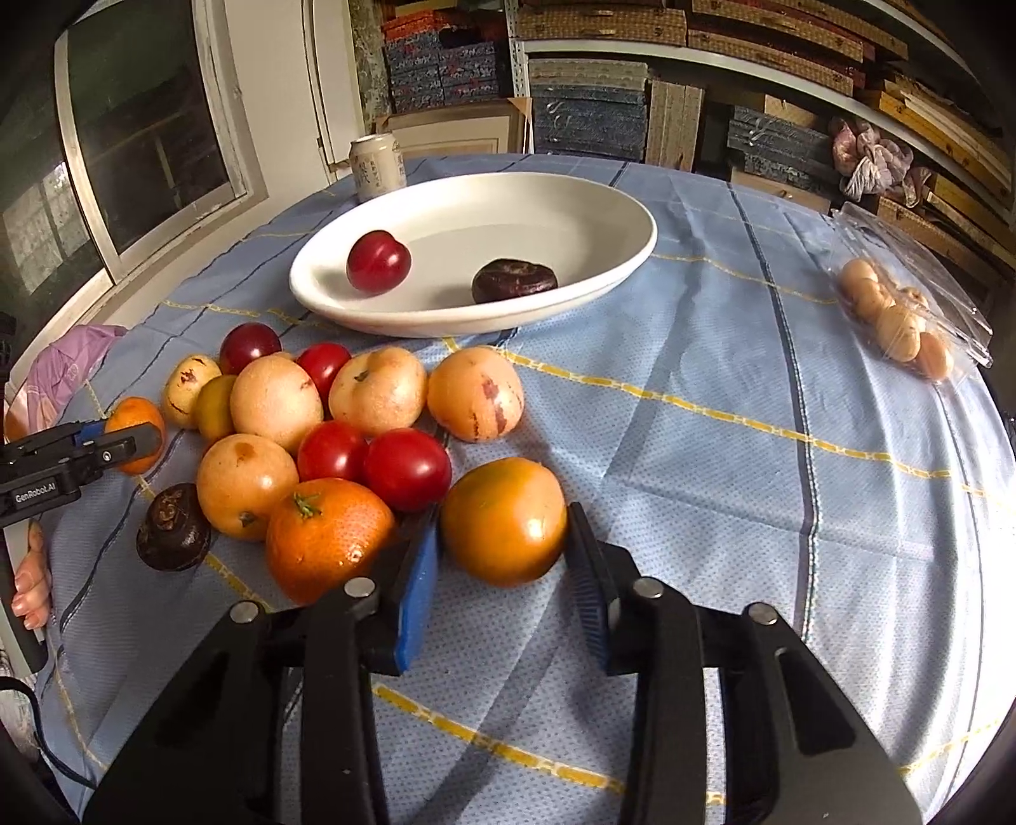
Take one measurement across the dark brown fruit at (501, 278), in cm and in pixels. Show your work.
Real span ≈ 4.2 cm
Opposite edges: (472, 284), (552, 270)
Apparent span = √((552 - 472)² + (284 - 270)²) = 81 px
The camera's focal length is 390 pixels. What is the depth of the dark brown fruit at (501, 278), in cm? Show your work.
Distance from the camera = focal length · real span / apparent span = 390 · 4.2 / 81 = 20.2 cm
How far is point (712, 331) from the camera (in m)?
0.20
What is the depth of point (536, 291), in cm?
18.4
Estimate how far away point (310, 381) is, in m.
0.15
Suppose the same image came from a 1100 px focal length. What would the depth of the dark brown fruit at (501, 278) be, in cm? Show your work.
Distance from the camera = focal length · real span / apparent span = 1100 · 4.2 / 81 = 57.0 cm
